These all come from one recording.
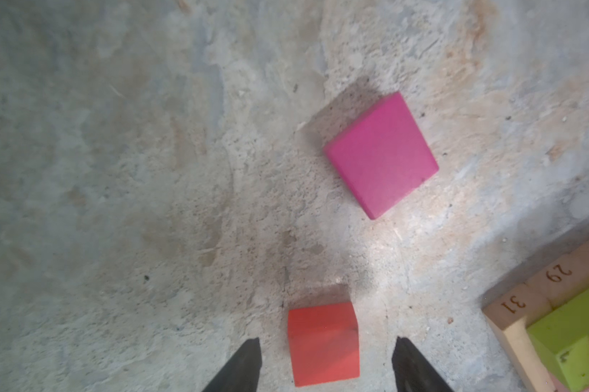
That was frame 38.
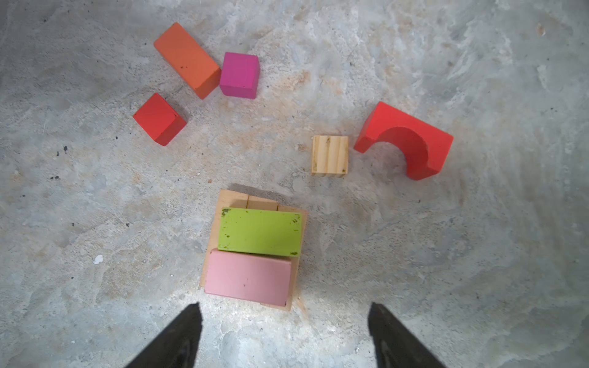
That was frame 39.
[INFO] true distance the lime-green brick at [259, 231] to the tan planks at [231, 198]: 3.8 centimeters
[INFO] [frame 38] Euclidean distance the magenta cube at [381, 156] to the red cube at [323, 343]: 7.6 centimeters
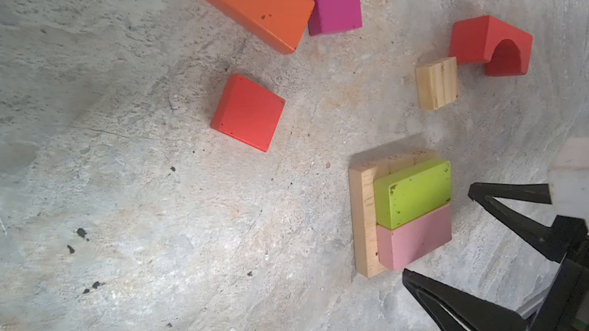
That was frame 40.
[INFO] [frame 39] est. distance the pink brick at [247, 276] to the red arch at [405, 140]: 15.9 centimeters
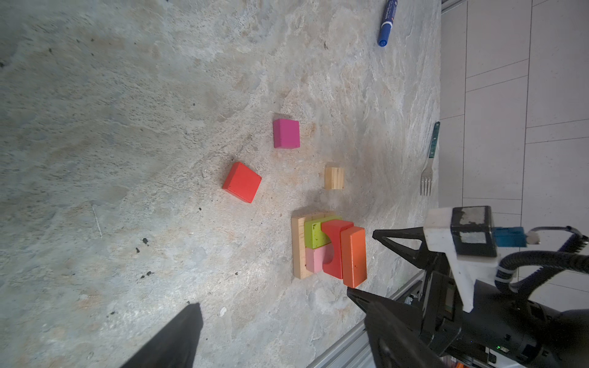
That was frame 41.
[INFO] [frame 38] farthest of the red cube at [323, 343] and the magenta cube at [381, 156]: The red cube
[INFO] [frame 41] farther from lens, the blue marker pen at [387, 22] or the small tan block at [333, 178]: The blue marker pen
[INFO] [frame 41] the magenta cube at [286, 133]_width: 3.2 centimeters
